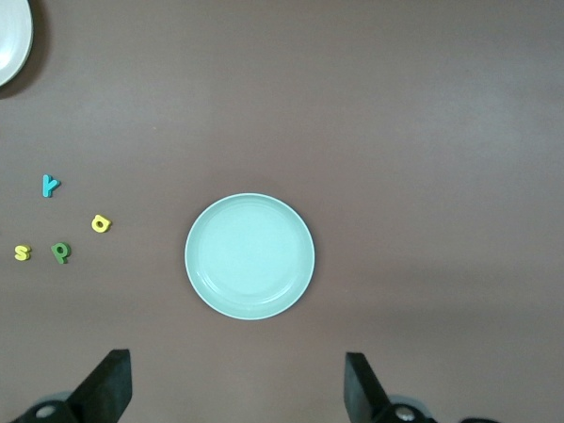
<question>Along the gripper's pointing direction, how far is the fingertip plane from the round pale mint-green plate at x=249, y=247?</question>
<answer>Approx. 16.1 inches</answer>
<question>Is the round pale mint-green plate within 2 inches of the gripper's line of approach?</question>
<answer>Yes</answer>
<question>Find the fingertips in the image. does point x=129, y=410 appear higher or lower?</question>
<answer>Lower</answer>
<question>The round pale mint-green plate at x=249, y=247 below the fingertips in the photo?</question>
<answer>No</answer>
